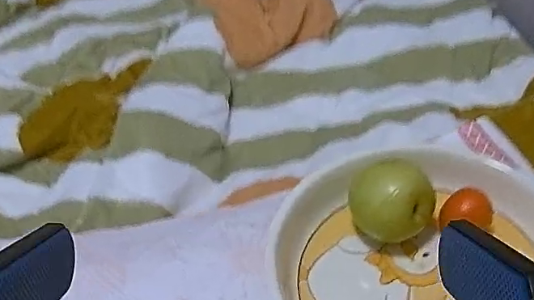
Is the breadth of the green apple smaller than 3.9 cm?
nope
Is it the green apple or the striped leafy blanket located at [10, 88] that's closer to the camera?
the green apple
